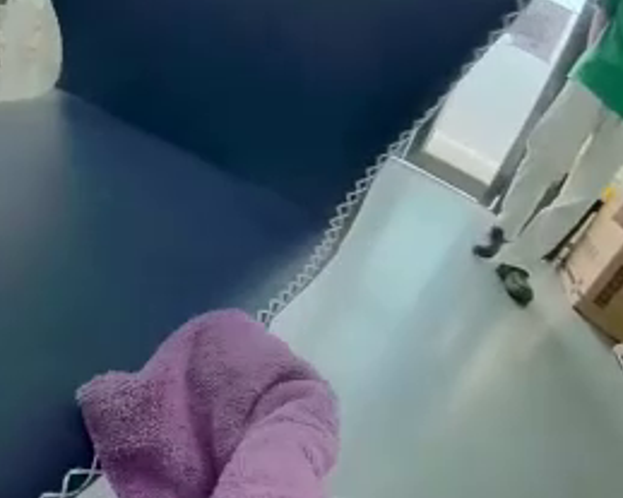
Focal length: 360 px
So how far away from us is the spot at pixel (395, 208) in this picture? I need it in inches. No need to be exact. around 75in
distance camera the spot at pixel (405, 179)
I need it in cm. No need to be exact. around 250cm
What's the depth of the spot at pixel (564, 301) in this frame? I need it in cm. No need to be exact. around 175cm
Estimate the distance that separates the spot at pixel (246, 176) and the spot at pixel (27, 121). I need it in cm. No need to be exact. around 22cm
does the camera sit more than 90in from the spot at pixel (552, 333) no
